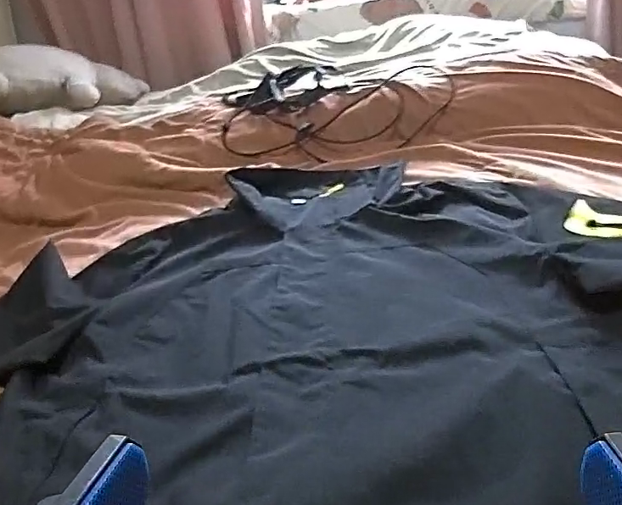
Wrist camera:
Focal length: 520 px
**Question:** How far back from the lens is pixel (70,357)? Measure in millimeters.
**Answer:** 455 mm.

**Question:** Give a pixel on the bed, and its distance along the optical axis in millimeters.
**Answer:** (441,114), 804 mm

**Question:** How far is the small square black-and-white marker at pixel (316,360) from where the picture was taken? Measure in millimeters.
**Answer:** I don't see a small square black-and-white marker.

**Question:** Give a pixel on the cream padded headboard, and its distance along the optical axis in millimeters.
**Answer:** There isn't a cream padded headboard in this view.

